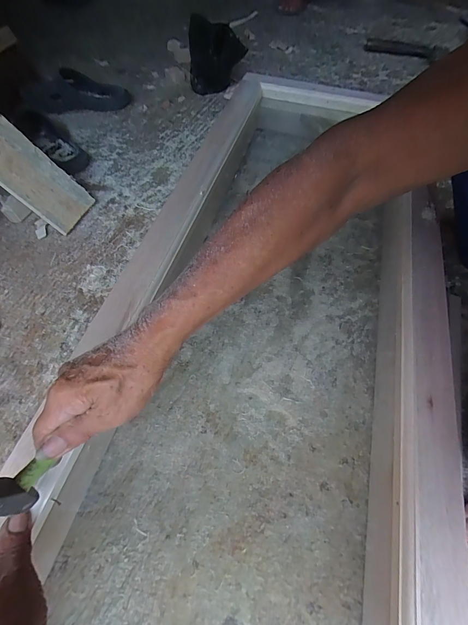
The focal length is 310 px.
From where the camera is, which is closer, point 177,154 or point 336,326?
point 336,326

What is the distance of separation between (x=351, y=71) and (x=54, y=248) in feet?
3.644

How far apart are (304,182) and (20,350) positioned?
1.609 ft

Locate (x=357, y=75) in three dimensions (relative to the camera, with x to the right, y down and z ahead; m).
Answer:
(0.419, -0.805, 1.047)

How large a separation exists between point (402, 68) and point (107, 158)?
1.075m

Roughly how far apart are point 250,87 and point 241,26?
1.940 ft

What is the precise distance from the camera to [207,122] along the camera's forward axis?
32.49 inches

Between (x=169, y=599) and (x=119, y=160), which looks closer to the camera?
(x=169, y=599)

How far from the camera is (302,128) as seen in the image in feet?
2.461

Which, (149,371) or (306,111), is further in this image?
(306,111)

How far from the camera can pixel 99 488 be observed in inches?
15.25

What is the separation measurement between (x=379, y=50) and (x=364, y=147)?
4.233ft

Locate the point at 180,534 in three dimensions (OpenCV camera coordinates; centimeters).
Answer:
(-6.3, 26.4, 36.6)

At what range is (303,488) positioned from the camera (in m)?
0.394

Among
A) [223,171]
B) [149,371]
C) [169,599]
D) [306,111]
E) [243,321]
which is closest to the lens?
[149,371]

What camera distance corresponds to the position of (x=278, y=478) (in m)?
0.399

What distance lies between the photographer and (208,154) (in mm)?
611

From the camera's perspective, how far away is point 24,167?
0.558m

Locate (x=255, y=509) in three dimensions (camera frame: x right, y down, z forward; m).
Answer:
(0.027, 0.245, 0.381)

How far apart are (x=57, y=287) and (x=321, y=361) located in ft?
1.554

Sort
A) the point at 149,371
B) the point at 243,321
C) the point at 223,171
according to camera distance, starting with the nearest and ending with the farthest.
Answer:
the point at 149,371
the point at 243,321
the point at 223,171

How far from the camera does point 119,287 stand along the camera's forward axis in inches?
15.76

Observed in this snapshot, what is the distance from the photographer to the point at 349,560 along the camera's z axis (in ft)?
1.171
